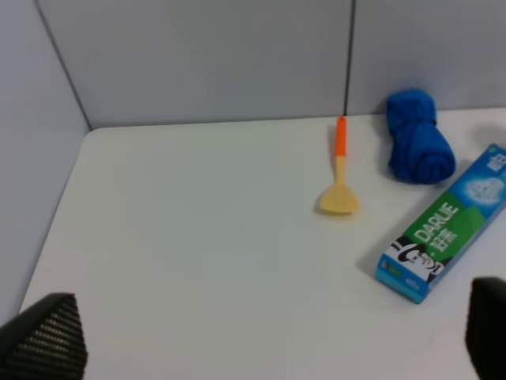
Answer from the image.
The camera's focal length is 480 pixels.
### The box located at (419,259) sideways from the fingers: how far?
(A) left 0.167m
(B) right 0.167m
(B)

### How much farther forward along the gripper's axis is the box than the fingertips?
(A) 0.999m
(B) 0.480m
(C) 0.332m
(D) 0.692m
(C)

